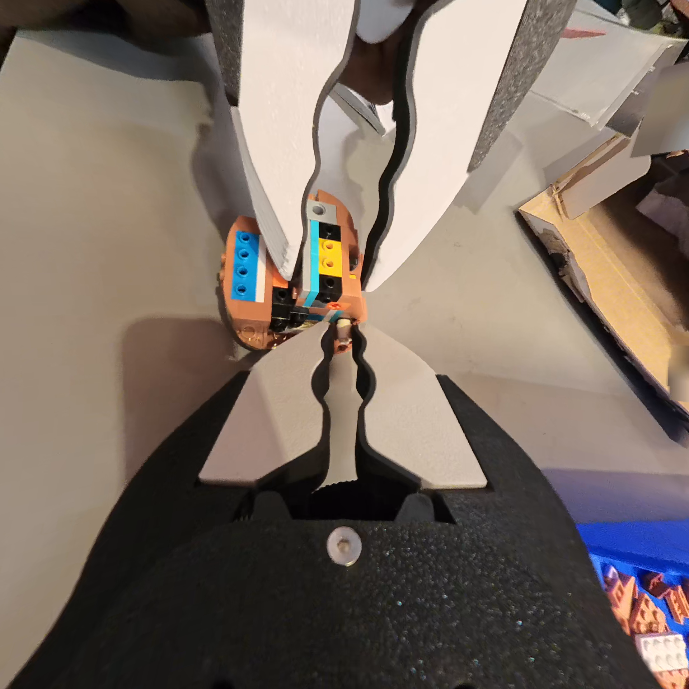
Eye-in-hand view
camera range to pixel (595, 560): 18cm
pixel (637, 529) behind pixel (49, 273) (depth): 5cm
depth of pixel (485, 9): 8cm
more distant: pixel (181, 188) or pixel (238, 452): Pixel (181, 188)
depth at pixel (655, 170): 33cm
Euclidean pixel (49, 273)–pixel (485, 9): 19cm
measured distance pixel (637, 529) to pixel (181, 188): 34cm
